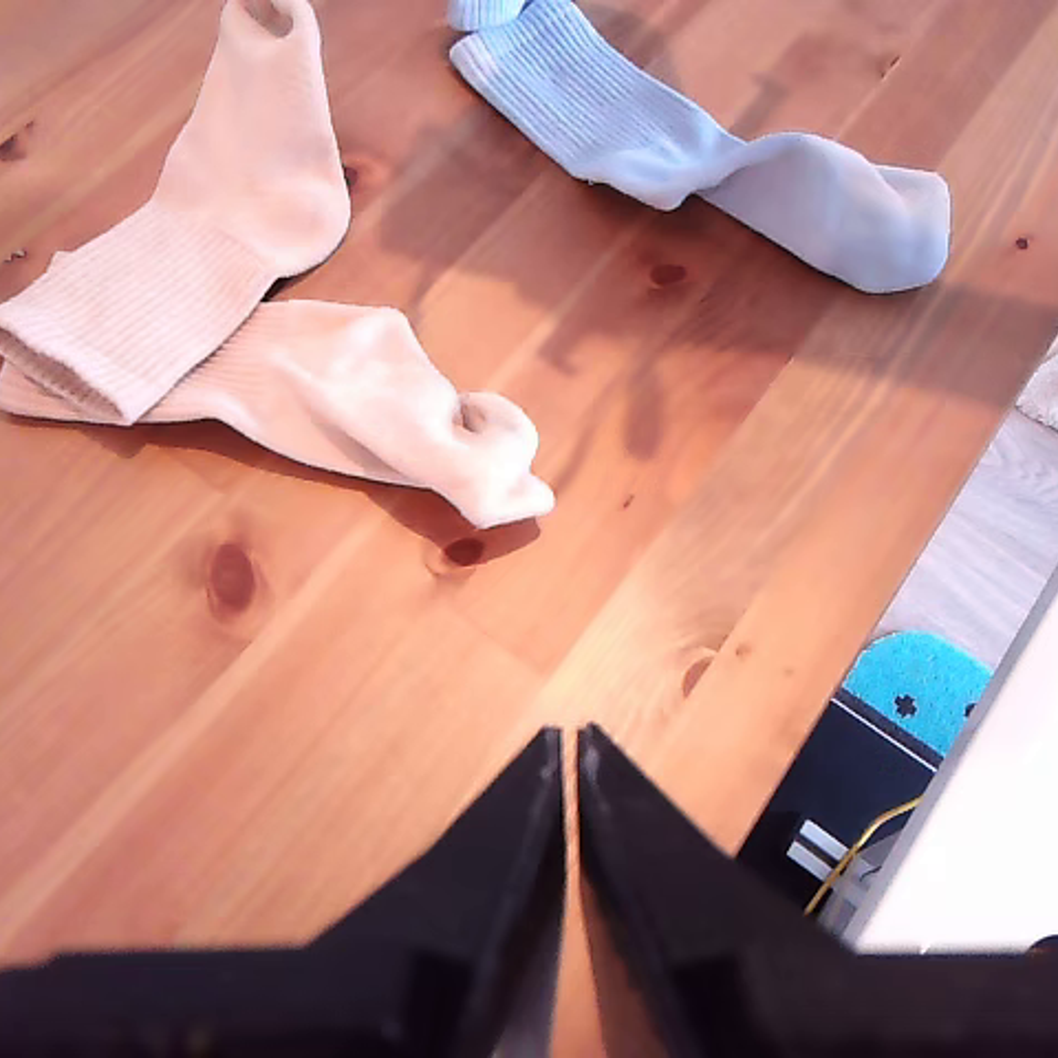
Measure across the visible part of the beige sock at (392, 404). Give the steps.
Actual size: about 13.2 cm
Edges: (219, 349), (536, 450)
Size in pixels = sqrt((536 - 219)^2 + (450 - 349)^2) = 333 px
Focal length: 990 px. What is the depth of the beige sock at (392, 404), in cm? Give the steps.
Depth = focal length * actual size / size in pixels = 990 * 13.2 / 333 = 39.2 cm
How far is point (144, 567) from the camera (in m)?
0.362
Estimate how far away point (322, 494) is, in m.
0.379
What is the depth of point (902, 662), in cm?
115.0
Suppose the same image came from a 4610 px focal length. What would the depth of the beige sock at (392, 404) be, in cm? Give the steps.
Depth = focal length * actual size / size in pixels = 4610 * 13.2 / 333 = 182.7 cm
